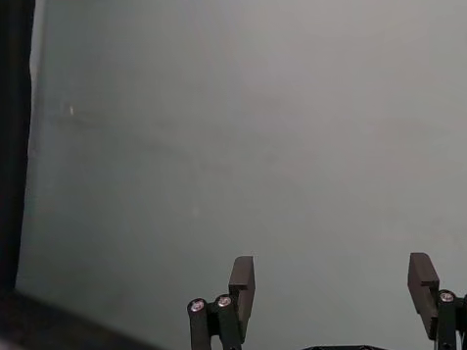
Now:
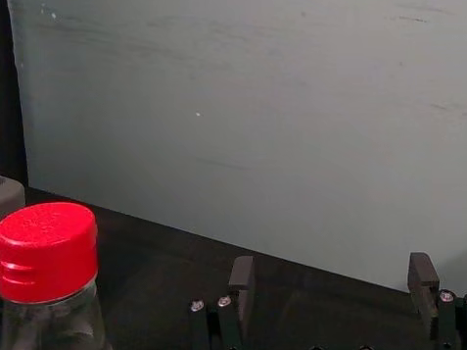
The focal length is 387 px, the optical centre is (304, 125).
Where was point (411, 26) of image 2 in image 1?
[402, 141]
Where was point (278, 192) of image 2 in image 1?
[270, 295]
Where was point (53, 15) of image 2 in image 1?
[71, 109]
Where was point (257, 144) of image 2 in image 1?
[252, 245]
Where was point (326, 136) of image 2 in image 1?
[320, 241]
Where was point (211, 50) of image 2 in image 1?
[214, 151]
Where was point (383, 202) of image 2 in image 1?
[375, 312]
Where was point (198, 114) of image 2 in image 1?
[196, 211]
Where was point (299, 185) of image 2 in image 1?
[291, 289]
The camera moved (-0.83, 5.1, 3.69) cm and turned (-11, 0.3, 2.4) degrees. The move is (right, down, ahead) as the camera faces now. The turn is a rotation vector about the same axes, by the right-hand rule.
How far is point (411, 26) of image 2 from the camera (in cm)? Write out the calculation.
Same point in image 1: (402, 141)
Lens distortion: small
With the camera's turn undone = (402, 141) rotated by (11, -0.3, -2.4) degrees = (400, 62)
Shift in y = 62 - 26 = 36 px
Pixels from centre = 62 - 125 = -63 px
Depth = (focal length × move down - pixels from centre × move ahead) / shift = (387 × 5.1 - (-63) × 3.69) / 36 = (1973.7 - (-232.47)) / 36 = 2206.17 / 36 = 61.3 cm
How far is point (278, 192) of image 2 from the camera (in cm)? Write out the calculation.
Same point in image 1: (270, 295)
Lens distortion: small
With the camera's turn undone = (270, 295) rotated by (11, -0.3, -2.4) degrees = (275, 214)
Shift in y = 214 - 192 = 22 px
Pixels from centre = 214 - 125 = 89 px
Depth = (focal length × move down - pixels from centre × move ahead) / shift = (387 × 5.1 - 89 × 3.69) / 22 = (1973.7 - 328.41) / 22 = 1645.29 / 22 = 74.8 cm
